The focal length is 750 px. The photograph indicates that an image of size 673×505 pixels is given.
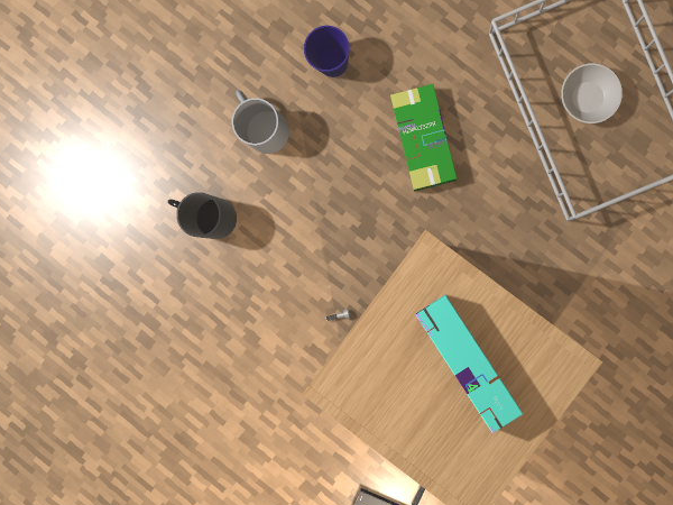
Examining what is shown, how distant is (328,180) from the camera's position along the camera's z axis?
1.457m

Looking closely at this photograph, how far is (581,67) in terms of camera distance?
4.482 feet

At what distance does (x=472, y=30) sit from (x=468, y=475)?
2.806ft

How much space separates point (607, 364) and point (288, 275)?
2.080 ft

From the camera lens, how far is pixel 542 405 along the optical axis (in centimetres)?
96.4

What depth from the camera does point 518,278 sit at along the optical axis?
1407 mm

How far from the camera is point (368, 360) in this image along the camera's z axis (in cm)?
99.5

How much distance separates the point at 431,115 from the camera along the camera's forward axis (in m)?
1.394

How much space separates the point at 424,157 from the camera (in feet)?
4.576

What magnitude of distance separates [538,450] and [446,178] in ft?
1.791

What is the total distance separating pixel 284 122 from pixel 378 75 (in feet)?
0.676

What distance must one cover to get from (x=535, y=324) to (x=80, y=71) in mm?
1054

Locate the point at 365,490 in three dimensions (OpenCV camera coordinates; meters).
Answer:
(0.055, 0.459, 1.430)

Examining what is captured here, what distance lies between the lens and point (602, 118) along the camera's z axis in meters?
1.364

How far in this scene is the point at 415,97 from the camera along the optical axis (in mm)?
1399

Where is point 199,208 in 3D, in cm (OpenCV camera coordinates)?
(-26.8, -8.6, 148.2)

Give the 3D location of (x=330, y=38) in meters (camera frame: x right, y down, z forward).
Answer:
(-0.011, -0.403, 1.416)
